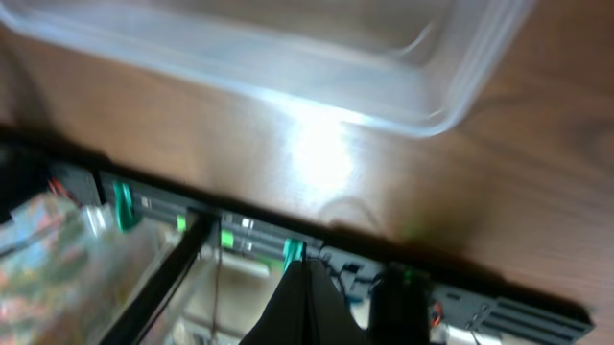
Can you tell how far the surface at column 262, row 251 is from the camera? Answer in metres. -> The z-distance from the camera to the surface at column 262, row 251 is 0.404 metres.
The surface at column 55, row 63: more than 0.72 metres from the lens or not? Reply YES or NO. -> NO
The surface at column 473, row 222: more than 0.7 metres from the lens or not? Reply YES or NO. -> NO
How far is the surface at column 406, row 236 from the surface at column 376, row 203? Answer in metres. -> The distance separating the surface at column 406, row 236 and the surface at column 376, row 203 is roughly 0.055 metres.
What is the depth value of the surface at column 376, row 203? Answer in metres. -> Seen from the camera, the surface at column 376, row 203 lies at a depth of 0.338 metres.
